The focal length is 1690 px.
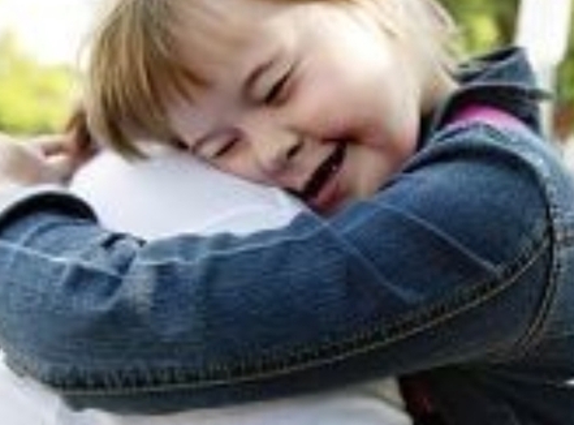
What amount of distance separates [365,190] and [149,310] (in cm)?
36

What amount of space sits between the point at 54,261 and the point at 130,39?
10.7 inches

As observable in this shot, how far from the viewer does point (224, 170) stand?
1523mm

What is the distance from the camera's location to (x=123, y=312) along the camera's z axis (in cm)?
127

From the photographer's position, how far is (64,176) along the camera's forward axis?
170 centimetres

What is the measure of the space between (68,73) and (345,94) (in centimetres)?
55

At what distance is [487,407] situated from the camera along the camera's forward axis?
134cm

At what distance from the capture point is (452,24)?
1.97 metres

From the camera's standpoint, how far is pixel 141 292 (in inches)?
49.9

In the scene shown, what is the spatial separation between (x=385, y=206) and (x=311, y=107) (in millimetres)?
280

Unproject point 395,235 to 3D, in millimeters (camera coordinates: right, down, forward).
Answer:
(79, 17, 1245)

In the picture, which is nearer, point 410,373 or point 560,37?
point 410,373

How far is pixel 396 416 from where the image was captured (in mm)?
1300

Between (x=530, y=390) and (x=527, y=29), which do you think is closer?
(x=530, y=390)

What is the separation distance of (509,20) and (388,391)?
74.4 ft

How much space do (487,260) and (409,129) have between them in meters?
0.34

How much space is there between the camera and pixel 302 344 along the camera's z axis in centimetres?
123

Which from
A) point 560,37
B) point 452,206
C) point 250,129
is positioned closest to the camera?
point 452,206

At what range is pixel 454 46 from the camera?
6.27 feet

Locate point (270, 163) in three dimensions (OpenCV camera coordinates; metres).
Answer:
(-0.02, -0.04, 1.52)

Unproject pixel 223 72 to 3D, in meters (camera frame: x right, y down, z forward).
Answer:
(-0.06, -0.13, 1.52)

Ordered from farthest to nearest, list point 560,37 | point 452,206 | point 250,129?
1. point 560,37
2. point 250,129
3. point 452,206

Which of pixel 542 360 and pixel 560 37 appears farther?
pixel 560 37
